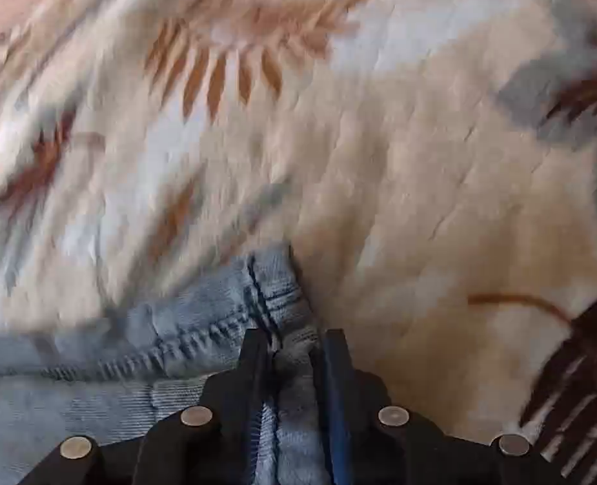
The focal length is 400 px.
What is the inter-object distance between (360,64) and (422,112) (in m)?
0.04

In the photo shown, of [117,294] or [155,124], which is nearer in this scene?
[117,294]

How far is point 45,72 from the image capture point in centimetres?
27.9

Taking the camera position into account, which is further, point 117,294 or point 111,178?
point 111,178

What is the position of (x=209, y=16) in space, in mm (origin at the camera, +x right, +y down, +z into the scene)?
(-59, -151, 230)

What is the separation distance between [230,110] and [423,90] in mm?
95

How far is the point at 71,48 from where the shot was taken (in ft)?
0.91

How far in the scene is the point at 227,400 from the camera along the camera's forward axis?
0.09 meters

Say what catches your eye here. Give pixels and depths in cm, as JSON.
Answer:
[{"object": "jeans", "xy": [24, 401], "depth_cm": 14.9}]

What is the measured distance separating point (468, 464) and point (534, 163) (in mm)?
118

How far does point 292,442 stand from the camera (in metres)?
0.11

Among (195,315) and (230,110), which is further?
(230,110)

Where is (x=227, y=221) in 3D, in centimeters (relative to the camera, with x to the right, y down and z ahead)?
(-3.0, -0.9, 16.4)

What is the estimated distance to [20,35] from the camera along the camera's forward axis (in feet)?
1.18

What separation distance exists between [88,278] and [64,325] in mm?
28

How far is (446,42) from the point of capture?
6.67 inches

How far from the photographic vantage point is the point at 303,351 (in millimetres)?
125

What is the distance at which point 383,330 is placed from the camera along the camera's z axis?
0.13 m
